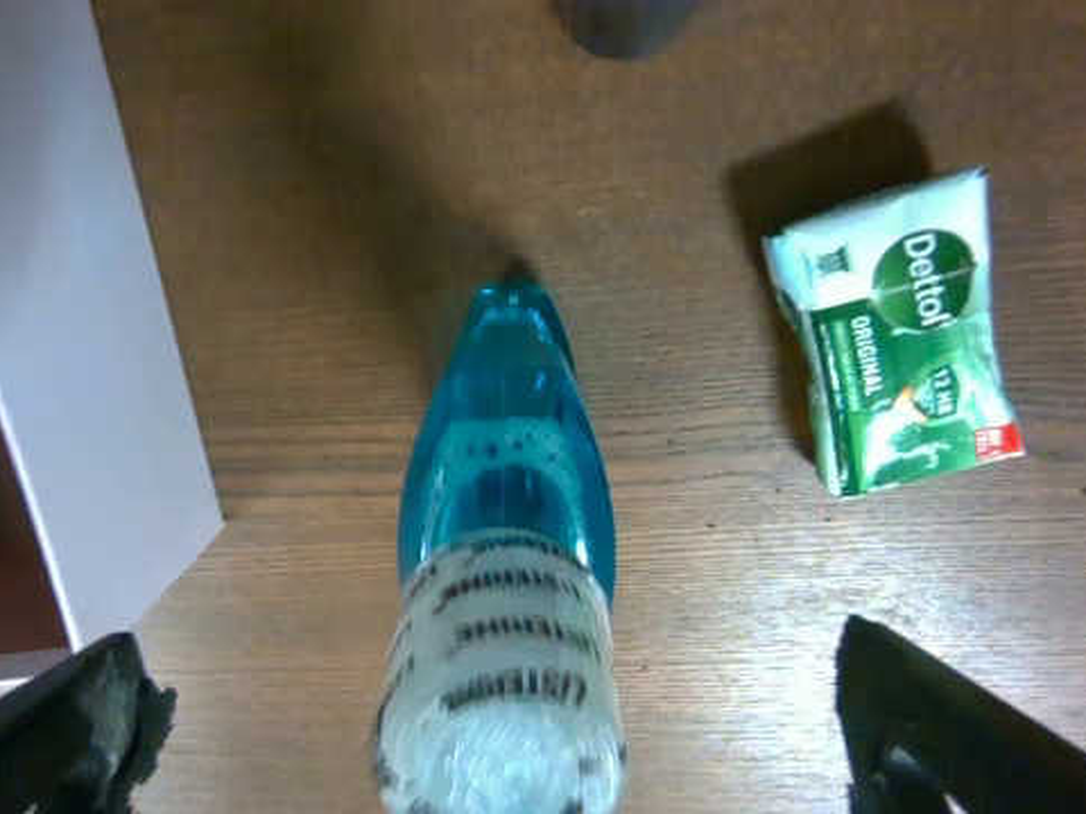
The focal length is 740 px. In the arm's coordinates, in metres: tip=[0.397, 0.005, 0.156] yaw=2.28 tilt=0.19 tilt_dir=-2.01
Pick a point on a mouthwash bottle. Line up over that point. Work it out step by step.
Mouthwash bottle: pixel (496, 726)
Where the gripper would land: (460, 673)
Error right in the image ≈ 0.005 m
Error up in the image ≈ 0.001 m
Image right, in the arm's axes = (cos(yaw), sin(yaw)) = (cos(2.28), sin(2.28)) = (-0.651, 0.759)
Image up, in the arm's axes = (-sin(yaw), cos(yaw)) = (-0.759, -0.651)
Move = error right * image right + error up * image up = 0.005 * (-0.651, 0.759) + 0.001 * (-0.759, -0.651) = (-0.004, 0.003) m
New position = tip + move = (0.397, 0.005) + (-0.004, 0.003) = (0.393, 0.008) m
Distance to move = sqrt((-0.004)^2 + 0.003^2) = 0.005 m
Already lined up (within 0.02 m)? 0.005 < 0.02, so yes
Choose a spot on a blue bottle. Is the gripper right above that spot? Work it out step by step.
Blue bottle: pixel (505, 466)
Where the gripper would land: (460, 673)
Error right in the image ≈ 0.005 m
Error up in the image ≈ 0.020 m
Image right, in the arm's axes = (cos(yaw), sin(yaw)) = (cos(2.28), sin(2.28)) = (-0.651, 0.759)
Image up, in the arm's axes = (-sin(yaw), cos(yaw)) = (-0.759, -0.651)
Move = error right * image right + error up * image up = 0.005 * (-0.651, 0.759) + 0.020 * (-0.759, -0.651) = (-0.018, -0.009) m
New position = tip + move = (0.397, 0.005) + (-0.018, -0.009) = (0.379, -0.004) m
Distance to move = sqrt((-0.018)^2 + (-0.009)^2) = 0.02012 m
Lined up (within 0.02 m)? 0.02012 >= 0.02, so no
